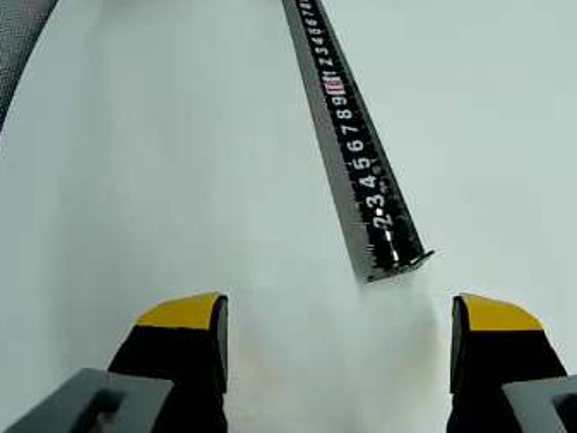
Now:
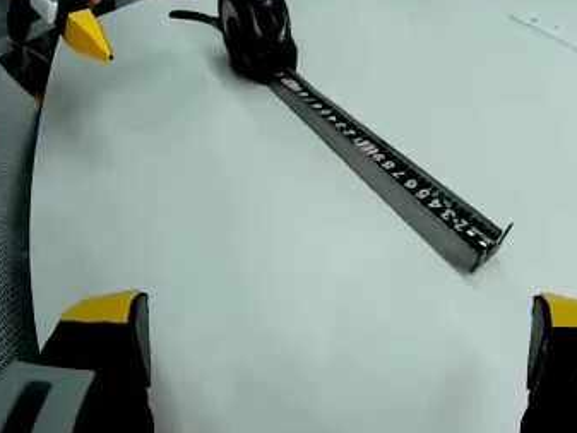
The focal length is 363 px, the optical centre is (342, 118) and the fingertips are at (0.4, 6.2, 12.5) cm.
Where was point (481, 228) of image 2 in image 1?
[402, 236]
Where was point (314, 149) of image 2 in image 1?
[286, 73]
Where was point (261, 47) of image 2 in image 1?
out of view
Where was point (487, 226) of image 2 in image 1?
[409, 237]
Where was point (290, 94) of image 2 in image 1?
[292, 3]
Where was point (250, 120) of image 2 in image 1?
[245, 23]
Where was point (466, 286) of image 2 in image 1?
[358, 296]
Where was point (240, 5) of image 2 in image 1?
out of view
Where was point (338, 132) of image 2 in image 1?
[313, 58]
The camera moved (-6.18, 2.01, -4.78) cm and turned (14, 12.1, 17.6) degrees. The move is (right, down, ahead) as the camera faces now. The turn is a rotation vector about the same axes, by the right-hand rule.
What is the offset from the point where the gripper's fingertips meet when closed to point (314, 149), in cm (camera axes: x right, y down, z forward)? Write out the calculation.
Same point in image 1: (286, 73)
Lens distortion: small
Corrected for the turn = (286, 73) rotated by (-14, -12.1, -17.6) degrees = (206, 194)
Shift in x = 206 - 314 = -108 px
Pixels from centre = 206 - 342 = -136 px
Depth = (focal length * move right - pixels from centre * move ahead) / shift = (363 * (-6.18) - (-136) * (-4.78)) / (-108) = (-2243.34 - 650.08) / (-108) = -2893.42 / (-108) = 26.8 cm
Right of the camera = (x - centre x) * depth / focal length = (314 - 342) * 26.8 / 363 = -2.1 cm
Down from the camera = (y - centre y) * depth / focal length = (149 - 118) * 26.8 / 363 = 2.3 cm
Offset = (right, down, depth) - fingertips = (-2.1, 2.3, 26.8) - (0.4, 6.2, 12.5) = (-2.5, -3.9, 14.3) cm
Between the fingers? no
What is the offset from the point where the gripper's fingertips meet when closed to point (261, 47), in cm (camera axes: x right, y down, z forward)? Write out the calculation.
Same point in image 1: out of view, so can't triangulate
Depth by eye ~ 31.0 cm
Right of the camera ~ -7.1 cm
Down from the camera ~ -6.3 cm
Offset = (right, down, depth) - fingertips = (-7.1, -6.3, 31.0) - (0.4, 6.2, 12.5) = (-7.5, -12.5, 18.5) cm
Between the fingers? no
